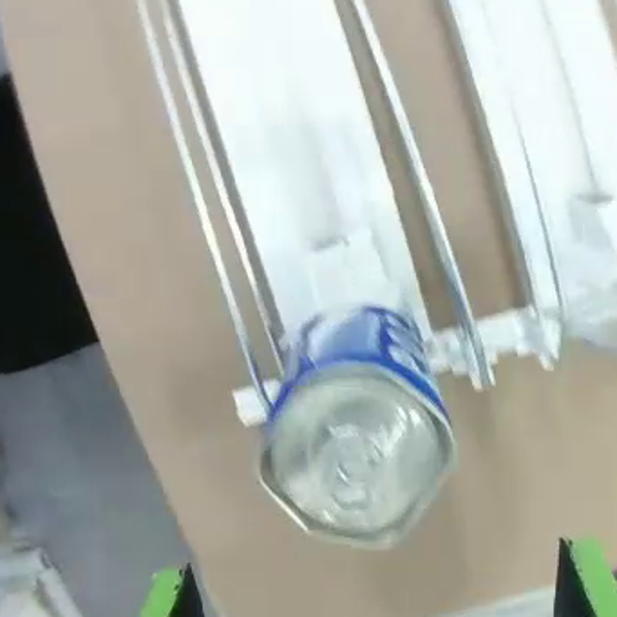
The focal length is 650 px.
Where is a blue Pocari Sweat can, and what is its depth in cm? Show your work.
Pixel: (357, 433)
Edge pixels: (277, 397), (453, 452)
Apparent span = √((453 - 277)² + (452 - 397)²) = 184 px
Actual span ≈ 4.9 cm
Depth = focal length × actual span / apparent span = 650 × 4.9 / 184 = 17.3 cm
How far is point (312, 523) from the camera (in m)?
0.179
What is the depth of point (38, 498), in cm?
136.2
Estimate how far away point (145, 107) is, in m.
0.273
